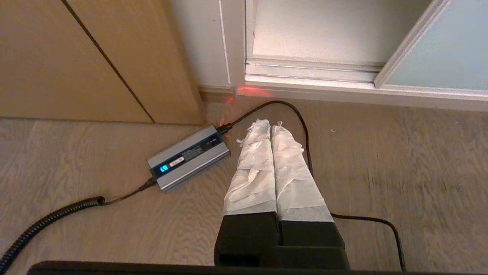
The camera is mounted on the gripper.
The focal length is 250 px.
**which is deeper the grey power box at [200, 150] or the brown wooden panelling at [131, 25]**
grey power box

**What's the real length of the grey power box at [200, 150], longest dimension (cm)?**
21.5

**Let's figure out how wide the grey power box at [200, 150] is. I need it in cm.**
10.4

